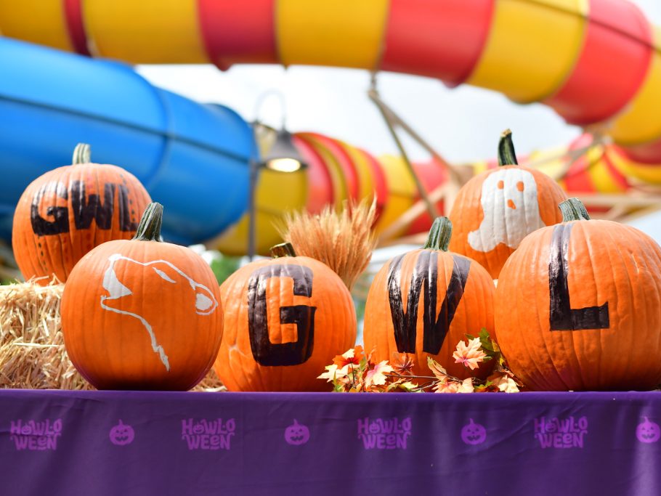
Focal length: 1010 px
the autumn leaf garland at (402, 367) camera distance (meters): 1.58
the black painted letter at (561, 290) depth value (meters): 1.54
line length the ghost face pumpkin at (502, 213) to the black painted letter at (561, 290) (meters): 0.35
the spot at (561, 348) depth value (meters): 1.53
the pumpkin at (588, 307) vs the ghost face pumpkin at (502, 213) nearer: pumpkin
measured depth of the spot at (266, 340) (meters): 1.72
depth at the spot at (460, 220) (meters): 1.93
